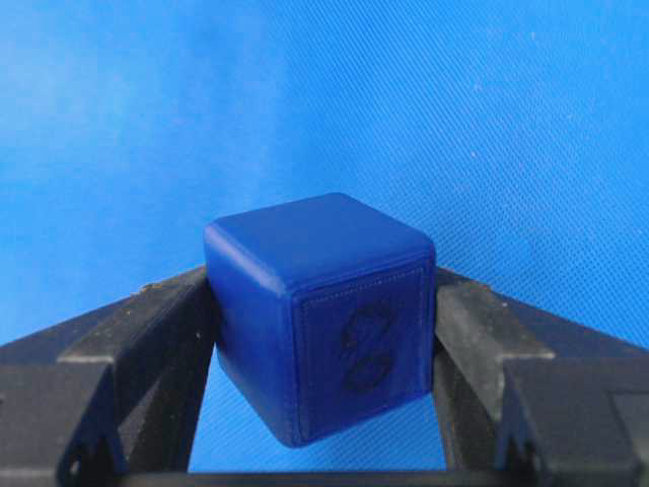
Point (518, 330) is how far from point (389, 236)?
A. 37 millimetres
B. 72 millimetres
A

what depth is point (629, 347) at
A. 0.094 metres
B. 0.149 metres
A

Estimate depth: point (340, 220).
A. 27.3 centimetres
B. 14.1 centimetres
B

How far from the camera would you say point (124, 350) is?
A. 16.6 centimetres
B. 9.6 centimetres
B

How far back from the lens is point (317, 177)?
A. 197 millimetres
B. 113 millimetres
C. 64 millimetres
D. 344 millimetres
A

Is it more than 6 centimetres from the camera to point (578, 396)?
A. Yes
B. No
A

